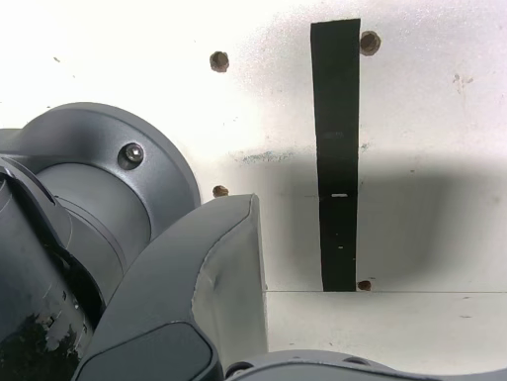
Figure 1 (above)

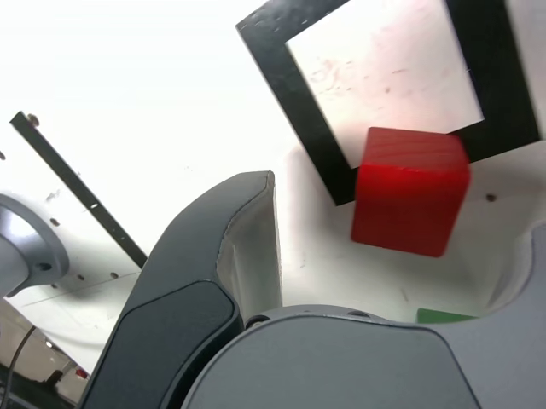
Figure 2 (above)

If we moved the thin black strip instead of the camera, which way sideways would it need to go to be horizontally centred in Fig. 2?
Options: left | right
right
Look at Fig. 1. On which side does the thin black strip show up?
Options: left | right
right
